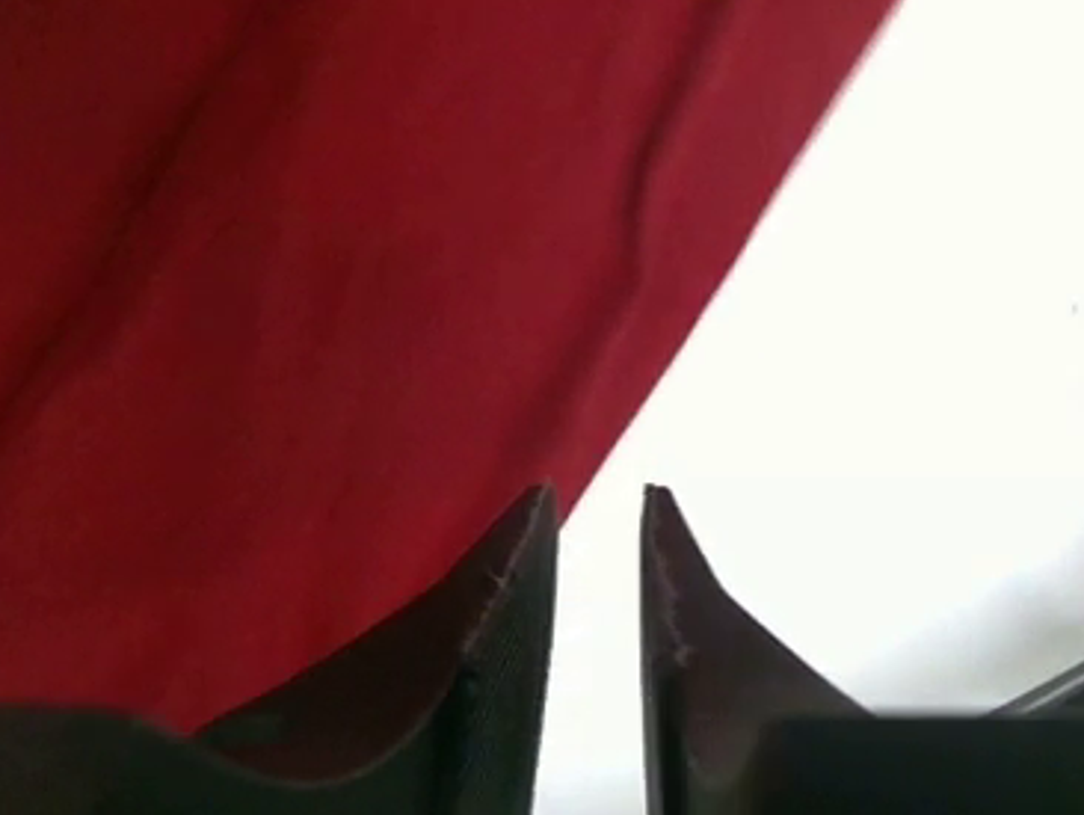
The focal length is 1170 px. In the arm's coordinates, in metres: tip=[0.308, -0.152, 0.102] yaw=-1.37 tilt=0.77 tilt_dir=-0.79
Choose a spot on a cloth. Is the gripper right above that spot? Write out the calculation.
Cloth: pixel (262, 81)
Spot straight below the gripper: (309, 290)
Error right in the picture ≈ -0.003 m
Error up in the picture ≈ 0.037 m
Picture right, in the arm's axes = (cos(yaw), sin(yaw)) = (cos(-1.37), sin(-1.37)) = (0.199, -0.980)
Picture up, in the arm's axes = (-sin(yaw), cos(yaw)) = (0.980, 0.199)
Move = error right * picture right + error up * picture up = -0.003 * (0.199, -0.980) + 0.037 * (0.980, 0.199) = (0.036, 0.010) m
Goal = tip + move = (0.308, -0.152) + (0.036, 0.010) = (0.344, -0.142) m
Length of the move = sqrt(0.036^2 + 0.010^2) = 0.037 m
Lined up (within 0.02 m)? 0.037 >= 0.02, so no
